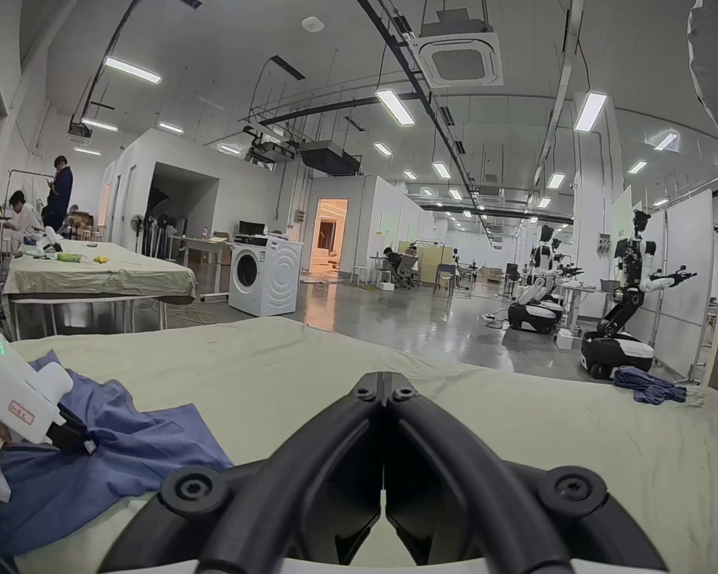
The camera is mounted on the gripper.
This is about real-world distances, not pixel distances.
Going straight from point [312, 51] to point [304, 210] covers 4.78 m.
From where the picture was taken, point [232, 74] is about 5.46 m away.
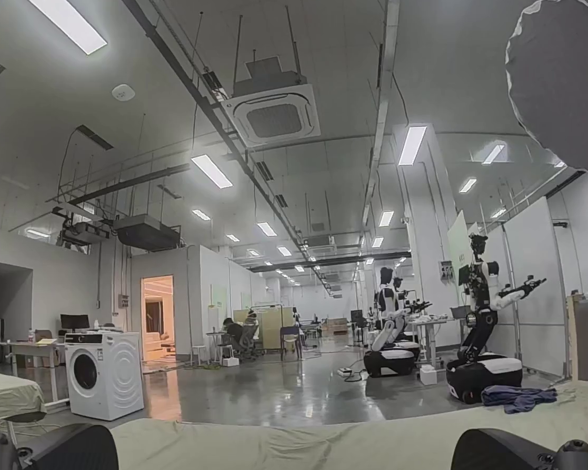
Going straight from point [369, 222] to point [432, 151] covers 2.92 m.
From where the picture was taken, point [369, 222] is about 8.87 m away.
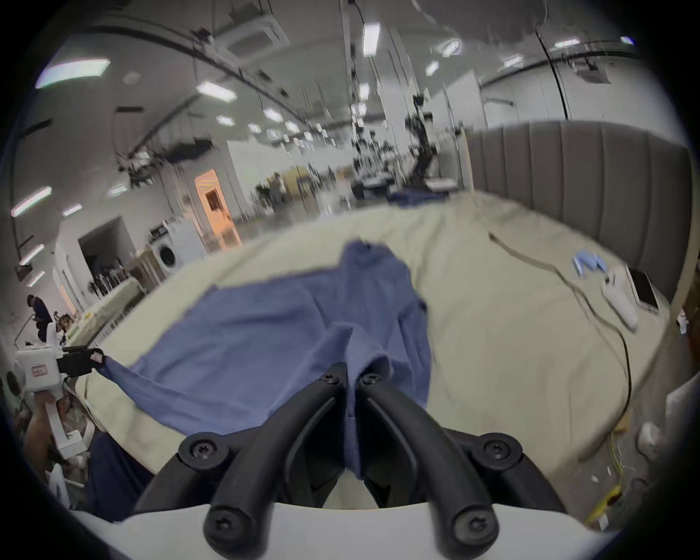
Going straight from point [194, 246] to point [494, 323] covers 3.50 m.
From where the picture was taken, point [172, 261] is about 2.33 m away.
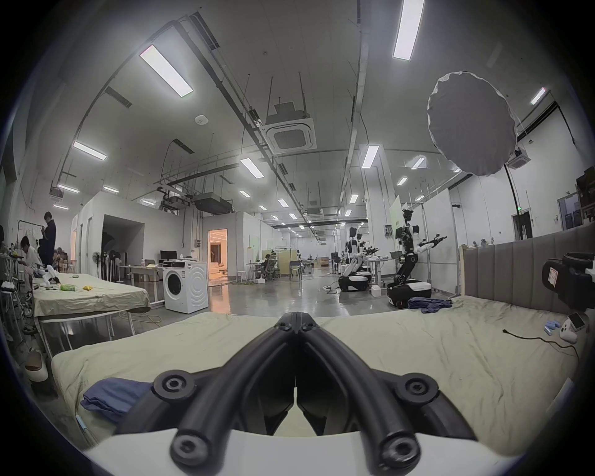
Going straight from point [166, 354] to point [306, 154] covers 7.66 m.
From where the picture was taken, point [332, 318] is about 1.00 m away.
